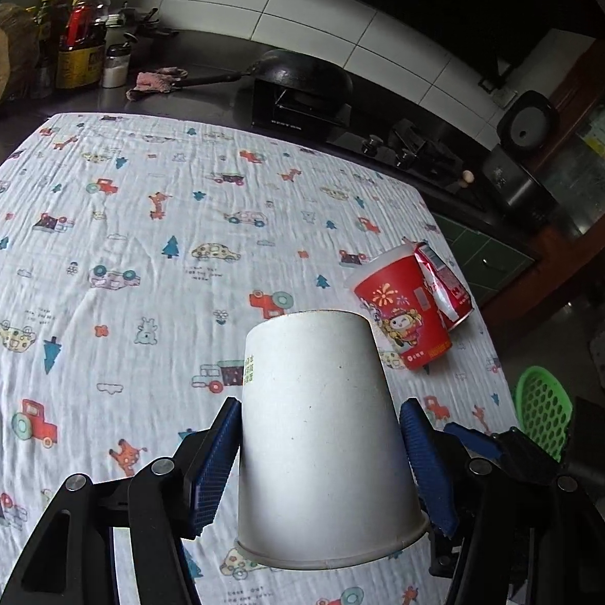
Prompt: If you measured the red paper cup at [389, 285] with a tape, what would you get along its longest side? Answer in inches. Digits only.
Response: 4.5

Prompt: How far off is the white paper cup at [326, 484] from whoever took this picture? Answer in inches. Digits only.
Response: 3.3

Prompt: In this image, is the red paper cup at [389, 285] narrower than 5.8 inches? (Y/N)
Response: Y

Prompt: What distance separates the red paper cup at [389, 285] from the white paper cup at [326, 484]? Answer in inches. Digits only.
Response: 9.7

